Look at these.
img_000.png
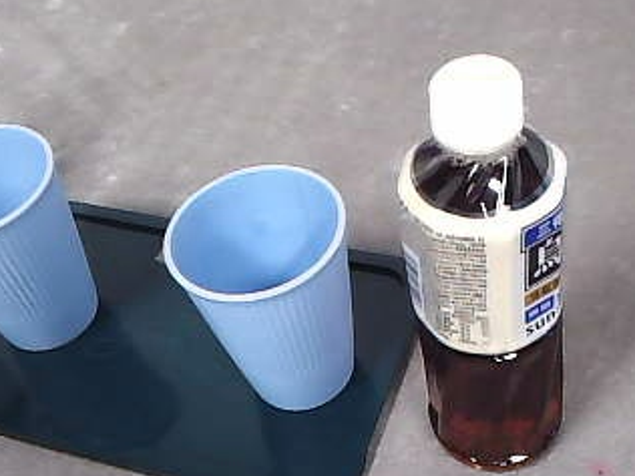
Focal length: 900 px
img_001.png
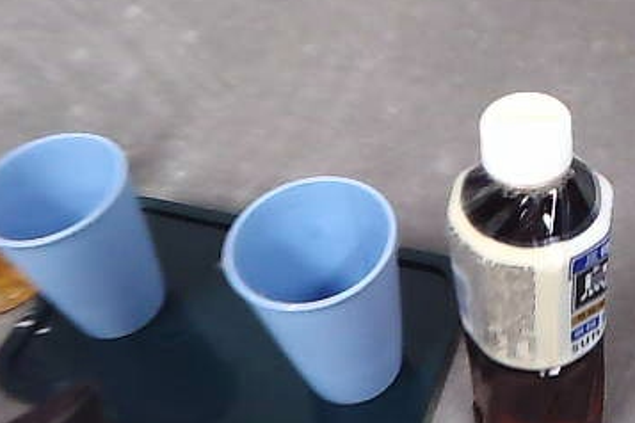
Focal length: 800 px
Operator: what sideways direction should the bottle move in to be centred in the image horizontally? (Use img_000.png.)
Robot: left
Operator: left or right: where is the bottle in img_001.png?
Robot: right
